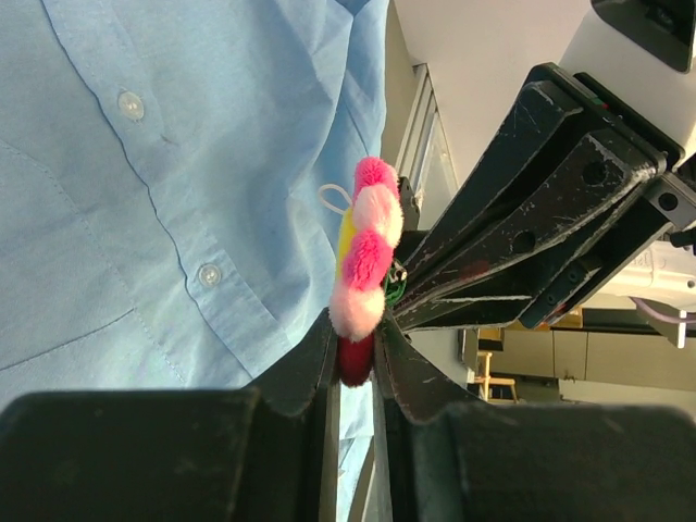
Measured from the camera, the closer of the spot at [49, 210] and the spot at [415, 352] is the spot at [415, 352].
The spot at [583, 115] has a depth from the camera of 5.8 inches.
The distance from the camera to the spot at [656, 179] comes out to 5.5 inches.
The distance from the camera to the spot at [352, 505] is 14.6 inches.
Of the spot at [223, 350] and the spot at [287, 402], the one nearer the lens is the spot at [287, 402].
Taking depth into account, the spot at [656, 179] and the spot at [287, 402] are 5.6 inches apart.
